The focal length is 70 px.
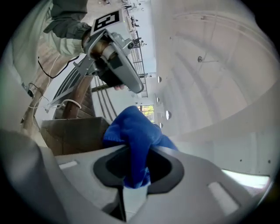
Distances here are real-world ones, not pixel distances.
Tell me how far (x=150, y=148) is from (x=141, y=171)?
0.042 metres

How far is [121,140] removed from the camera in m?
0.095

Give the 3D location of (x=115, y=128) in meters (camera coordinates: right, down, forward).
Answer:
(-0.041, 0.028, 0.103)

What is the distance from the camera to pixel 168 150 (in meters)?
0.073

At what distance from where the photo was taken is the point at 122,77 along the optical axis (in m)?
0.110

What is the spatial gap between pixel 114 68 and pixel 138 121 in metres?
0.100

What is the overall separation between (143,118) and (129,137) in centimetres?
3.8

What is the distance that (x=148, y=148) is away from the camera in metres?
0.084

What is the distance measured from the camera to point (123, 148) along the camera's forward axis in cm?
7.9

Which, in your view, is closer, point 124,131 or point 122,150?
point 122,150

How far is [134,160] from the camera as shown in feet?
0.262

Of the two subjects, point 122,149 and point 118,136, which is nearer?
point 122,149

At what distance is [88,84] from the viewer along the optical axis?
0.330 metres

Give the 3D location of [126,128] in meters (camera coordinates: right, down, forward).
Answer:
(-0.021, 0.026, 0.099)

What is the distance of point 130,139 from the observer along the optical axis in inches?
3.57

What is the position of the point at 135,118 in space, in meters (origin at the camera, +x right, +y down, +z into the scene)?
(-0.008, 0.010, 0.105)

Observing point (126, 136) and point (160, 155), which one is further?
point (126, 136)

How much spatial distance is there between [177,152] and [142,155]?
4.5cm

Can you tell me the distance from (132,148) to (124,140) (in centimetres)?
1.8

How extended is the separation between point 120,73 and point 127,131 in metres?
0.100

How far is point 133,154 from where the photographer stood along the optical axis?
82 millimetres
